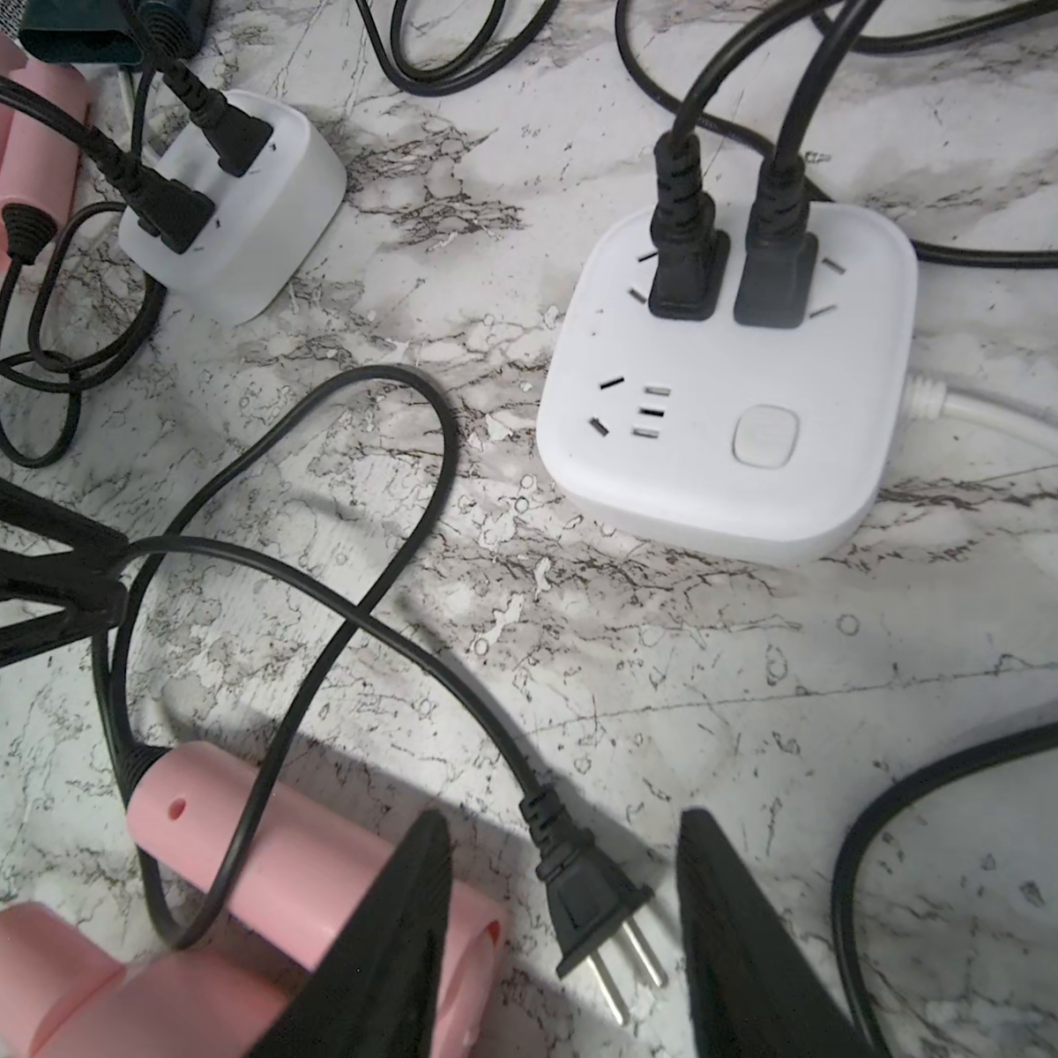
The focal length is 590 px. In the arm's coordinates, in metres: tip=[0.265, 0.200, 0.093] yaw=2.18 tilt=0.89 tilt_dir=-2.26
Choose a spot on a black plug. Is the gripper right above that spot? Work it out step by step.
Black plug: pixel (771, 302)
Spot straight below the gripper: (660, 816)
Offset right in the image ≈ 0.045 m
Offset up in the image ≈ 0.121 m
Image right, in the arm's axes = (cos(yaw), sin(yaw)) = (cos(2.18), sin(2.18)) = (-0.572, 0.820)
Image up, in the arm's axes = (-sin(yaw), cos(yaw)) = (-0.820, -0.572)
Move = offset right * image right + offset up * image up = 0.045 * (-0.572, 0.820) + 0.121 * (-0.820, -0.572) = (-0.125, -0.032) m
Target = tip + move = (0.265, 0.200) + (-0.125, -0.032) = (0.140, 0.168) m
Length of the move = sqrt((-0.125)^2 + (-0.032)^2) = 0.129 m
Lined up (within 0.02 m)? 0.129 >= 0.02, so no
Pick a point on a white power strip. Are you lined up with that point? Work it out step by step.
White power strip: pixel (718, 431)
Spot straight below the gripper: (660, 816)
Offset right in the image ≈ 0.027 m
Offset up in the image ≈ 0.092 m
Image right, in the arm's axes = (cos(yaw), sin(yaw)) = (cos(2.18), sin(2.18)) = (-0.572, 0.820)
Image up, in the arm's axes = (-sin(yaw), cos(yaw)) = (-0.820, -0.572)
Move = offset right * image right + offset up * image up = 0.027 * (-0.572, 0.820) + 0.092 * (-0.820, -0.572) = (-0.091, -0.030) m
Target = tip + move = (0.265, 0.200) + (-0.091, -0.030) = (0.174, 0.170) m
Length of the move = sqrt((-0.091)^2 + (-0.030)^2) = 0.096 m
Lined up (within 0.02 m)? 0.096 >= 0.02, so no
